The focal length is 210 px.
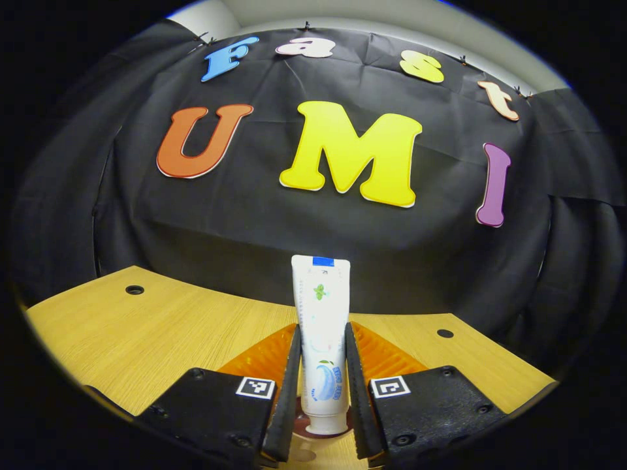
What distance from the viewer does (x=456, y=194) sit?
0.48 m

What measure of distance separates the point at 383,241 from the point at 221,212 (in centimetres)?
42.0

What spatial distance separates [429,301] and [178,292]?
27.48 inches

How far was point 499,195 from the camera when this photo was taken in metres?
0.45

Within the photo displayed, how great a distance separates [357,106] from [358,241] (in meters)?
0.43

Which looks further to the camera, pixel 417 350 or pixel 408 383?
pixel 417 350

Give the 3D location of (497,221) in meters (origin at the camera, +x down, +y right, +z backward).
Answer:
(-0.054, 0.580, -0.471)

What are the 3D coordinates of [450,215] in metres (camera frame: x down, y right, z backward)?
(-0.063, 0.374, -0.484)

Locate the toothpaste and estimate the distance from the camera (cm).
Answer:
[321,327], 12.2 cm

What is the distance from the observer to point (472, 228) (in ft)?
1.61

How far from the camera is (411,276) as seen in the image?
20.22 inches

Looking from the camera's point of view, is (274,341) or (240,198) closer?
(274,341)

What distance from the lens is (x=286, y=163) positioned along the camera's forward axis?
1.615 ft

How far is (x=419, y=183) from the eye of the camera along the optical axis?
0.50 m

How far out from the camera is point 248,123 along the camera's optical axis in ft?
1.60

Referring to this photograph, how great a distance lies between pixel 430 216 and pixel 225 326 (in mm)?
579

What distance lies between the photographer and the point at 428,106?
18.81 inches

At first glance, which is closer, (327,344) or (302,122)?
(327,344)
